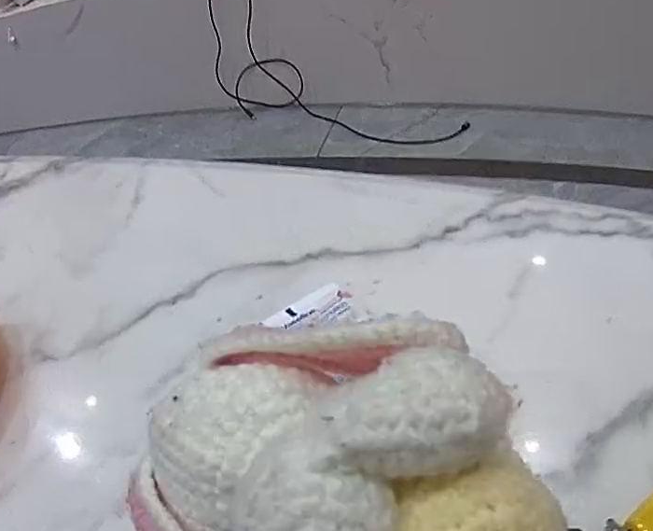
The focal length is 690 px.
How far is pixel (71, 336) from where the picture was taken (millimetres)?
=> It's 350 millimetres away.
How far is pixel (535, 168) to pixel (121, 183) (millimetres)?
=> Approximately 819 millimetres.
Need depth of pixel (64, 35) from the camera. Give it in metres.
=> Its depth is about 1.367 metres.
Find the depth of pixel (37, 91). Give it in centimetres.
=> That's 147.0 centimetres.
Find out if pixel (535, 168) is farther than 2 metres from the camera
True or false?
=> false
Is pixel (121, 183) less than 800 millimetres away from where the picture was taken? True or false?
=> true
